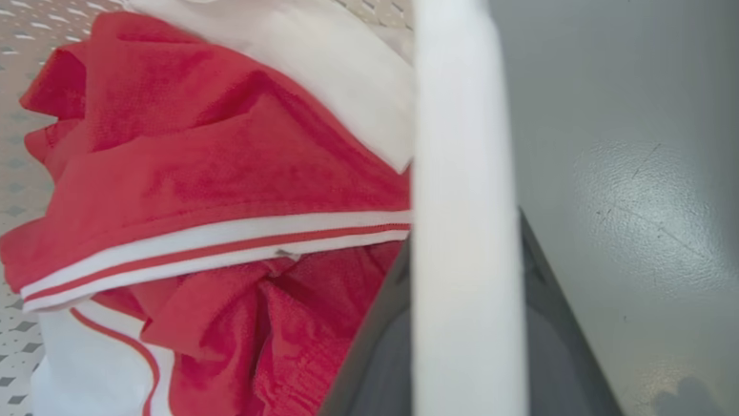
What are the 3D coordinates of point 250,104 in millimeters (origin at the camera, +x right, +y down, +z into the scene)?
(-41, -37, 171)

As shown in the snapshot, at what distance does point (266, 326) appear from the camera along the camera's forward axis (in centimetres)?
16.6

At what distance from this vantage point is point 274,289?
0.161m

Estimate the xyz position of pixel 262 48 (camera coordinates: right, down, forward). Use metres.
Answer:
(-0.037, -0.057, 0.169)

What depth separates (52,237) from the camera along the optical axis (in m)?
0.170

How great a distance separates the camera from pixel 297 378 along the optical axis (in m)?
0.157

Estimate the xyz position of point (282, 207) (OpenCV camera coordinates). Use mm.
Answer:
(-27, 0, 161)

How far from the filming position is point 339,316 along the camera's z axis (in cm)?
16.7

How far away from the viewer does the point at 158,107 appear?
0.558 ft

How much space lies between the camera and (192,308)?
0.156 metres

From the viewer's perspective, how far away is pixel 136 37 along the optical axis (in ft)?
0.566

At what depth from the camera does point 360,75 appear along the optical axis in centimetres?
16.6

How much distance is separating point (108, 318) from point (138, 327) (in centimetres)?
1.2

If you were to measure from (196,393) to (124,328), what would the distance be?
3.5 centimetres

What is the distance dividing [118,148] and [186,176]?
26 millimetres

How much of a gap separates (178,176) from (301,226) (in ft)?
0.137

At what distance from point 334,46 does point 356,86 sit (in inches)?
0.63

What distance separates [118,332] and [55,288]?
0.024 m
